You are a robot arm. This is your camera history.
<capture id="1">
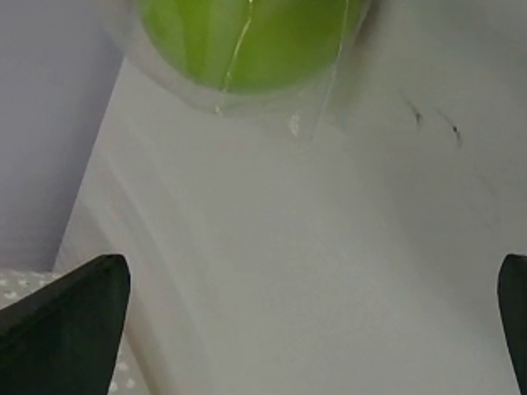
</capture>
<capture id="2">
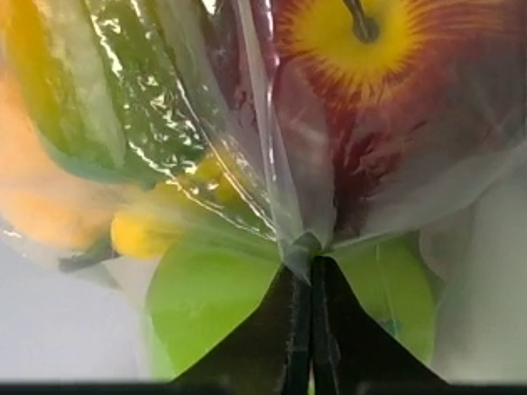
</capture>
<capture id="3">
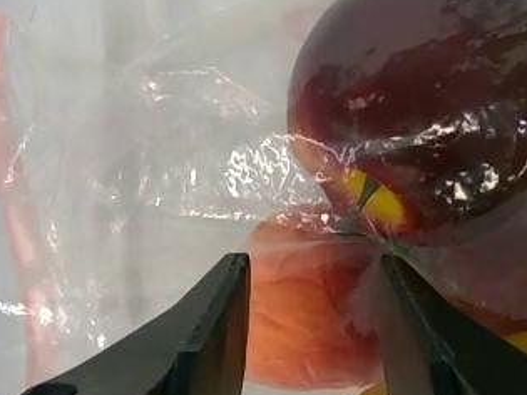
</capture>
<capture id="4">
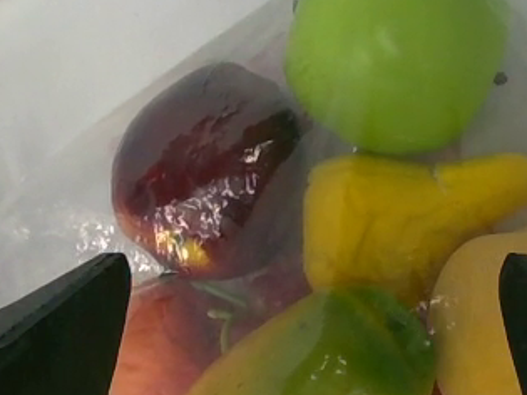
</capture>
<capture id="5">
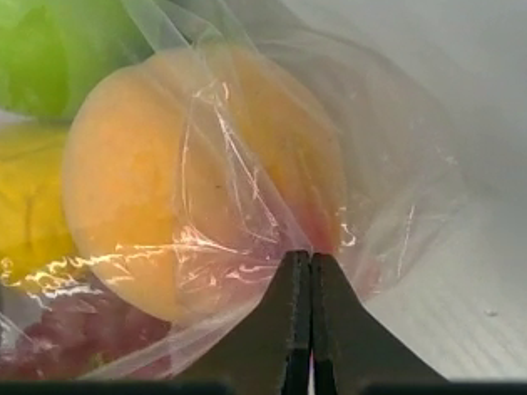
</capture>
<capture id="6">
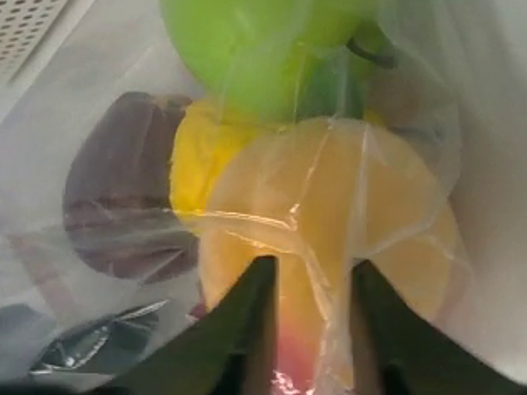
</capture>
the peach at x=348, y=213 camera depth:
15.6 cm
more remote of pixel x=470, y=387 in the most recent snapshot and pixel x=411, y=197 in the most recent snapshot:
pixel x=411, y=197 in the most recent snapshot
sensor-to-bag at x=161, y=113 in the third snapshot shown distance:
30.3 cm
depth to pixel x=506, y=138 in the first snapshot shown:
21.2 cm
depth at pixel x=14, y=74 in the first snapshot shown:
39.5 cm
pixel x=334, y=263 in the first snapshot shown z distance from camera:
27.7 cm
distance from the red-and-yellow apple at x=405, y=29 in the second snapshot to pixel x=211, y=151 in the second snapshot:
5.0 cm
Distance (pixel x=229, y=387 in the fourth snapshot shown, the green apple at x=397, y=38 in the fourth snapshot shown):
11.7 cm
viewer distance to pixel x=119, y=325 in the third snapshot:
32.3 cm
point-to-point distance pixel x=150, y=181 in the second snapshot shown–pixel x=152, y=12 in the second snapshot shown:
4.0 cm
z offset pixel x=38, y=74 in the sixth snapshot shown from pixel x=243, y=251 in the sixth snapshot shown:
35.9 cm
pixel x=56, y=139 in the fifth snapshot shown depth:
20.5 cm
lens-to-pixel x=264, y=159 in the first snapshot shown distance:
30.9 cm
